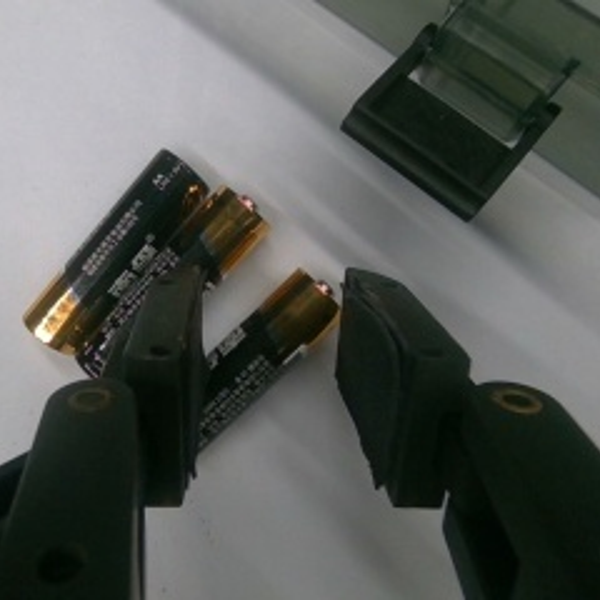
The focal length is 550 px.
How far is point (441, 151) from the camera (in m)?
0.088
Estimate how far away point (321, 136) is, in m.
0.122
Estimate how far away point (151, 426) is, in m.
0.074
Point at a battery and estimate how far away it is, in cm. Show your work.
Position in the image: (161, 198)
Endpoints: (45, 340), (188, 167)
Span in the image = sqrt((188 - 45)^2 + (340 - 167)^2) = 224 px
True span ≈ 4.8 cm
Distance from the camera = focal length * true span / span in the image = 550 * 4.8 / 224 = 11.8 cm
